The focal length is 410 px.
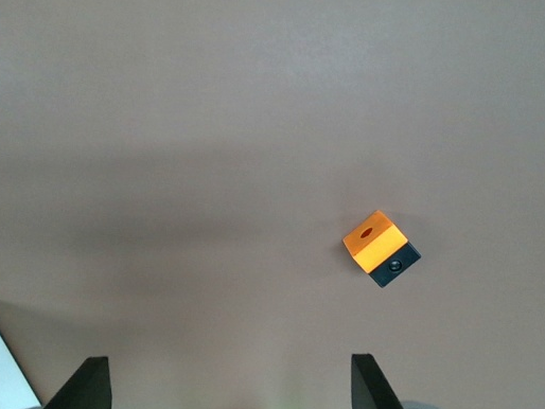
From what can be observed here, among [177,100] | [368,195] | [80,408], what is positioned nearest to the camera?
[80,408]

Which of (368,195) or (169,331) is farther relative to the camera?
(169,331)

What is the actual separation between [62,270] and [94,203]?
0.418 feet

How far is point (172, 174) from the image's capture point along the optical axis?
1.965 feet

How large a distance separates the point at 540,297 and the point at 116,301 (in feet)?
2.244

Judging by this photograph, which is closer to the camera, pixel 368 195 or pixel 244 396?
pixel 368 195

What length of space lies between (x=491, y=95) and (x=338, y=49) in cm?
22.5

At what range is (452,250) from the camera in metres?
0.642

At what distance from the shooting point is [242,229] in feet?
2.048

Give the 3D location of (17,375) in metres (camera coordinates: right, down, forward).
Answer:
(-0.423, 0.284, 0.654)

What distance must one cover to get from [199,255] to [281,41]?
33.4 cm

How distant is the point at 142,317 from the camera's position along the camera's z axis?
2.163ft

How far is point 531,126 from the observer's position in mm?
596

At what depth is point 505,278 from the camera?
25.87 inches

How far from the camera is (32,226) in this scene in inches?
24.16

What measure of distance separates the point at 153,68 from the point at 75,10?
124 millimetres

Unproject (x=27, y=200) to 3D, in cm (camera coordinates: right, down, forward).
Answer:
(-37.1, -0.6, 60.3)

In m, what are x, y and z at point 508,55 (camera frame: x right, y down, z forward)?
(0.321, -0.203, 0.570)

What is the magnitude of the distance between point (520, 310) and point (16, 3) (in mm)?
875

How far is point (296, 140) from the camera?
592 millimetres

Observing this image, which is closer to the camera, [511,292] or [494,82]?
[494,82]

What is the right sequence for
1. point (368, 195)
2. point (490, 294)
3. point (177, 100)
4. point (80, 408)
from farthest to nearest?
1. point (490, 294)
2. point (368, 195)
3. point (177, 100)
4. point (80, 408)

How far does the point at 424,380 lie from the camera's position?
70.5cm
